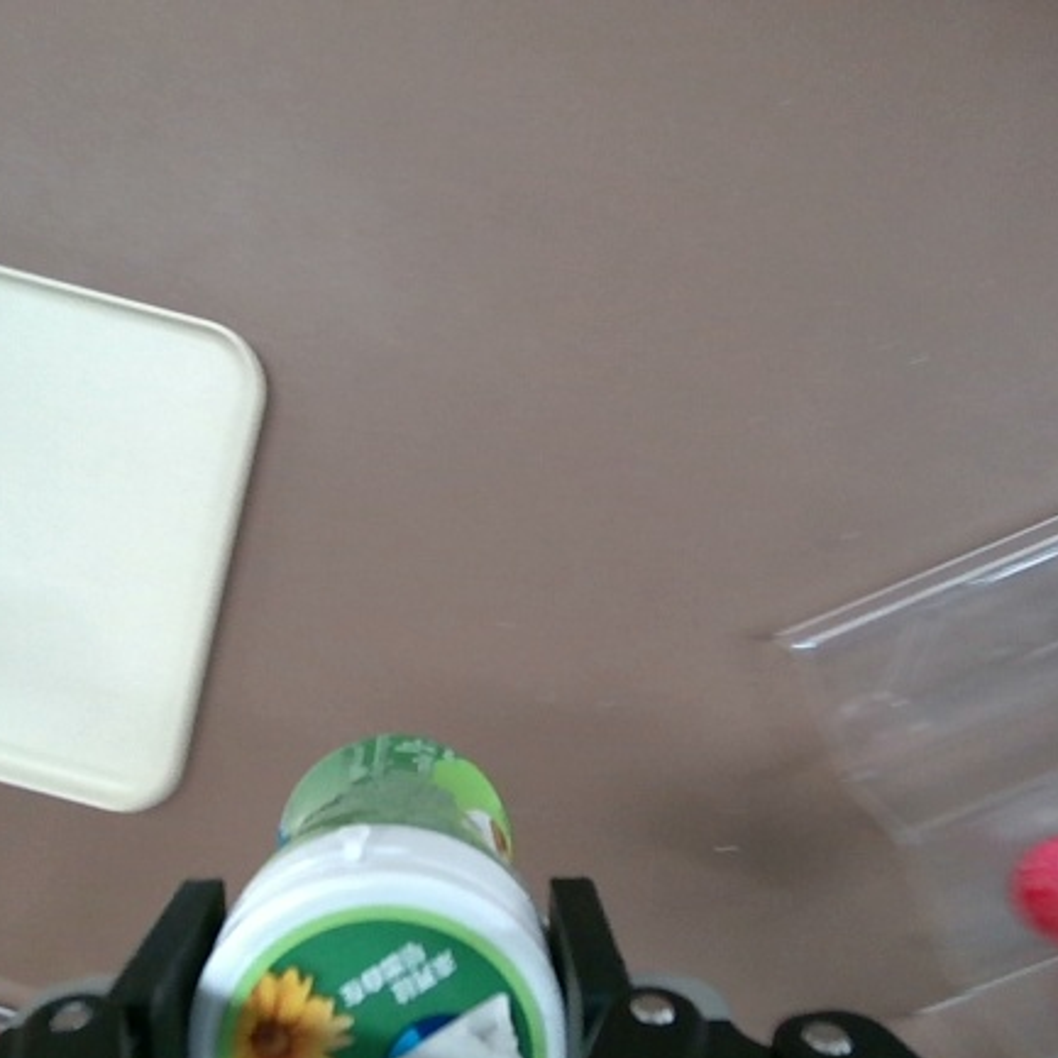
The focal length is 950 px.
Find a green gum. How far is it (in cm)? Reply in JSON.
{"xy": [387, 990], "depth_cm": 12.7}
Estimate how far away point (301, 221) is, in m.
0.478
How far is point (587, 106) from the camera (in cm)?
46.6
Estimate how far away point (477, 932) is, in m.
0.127
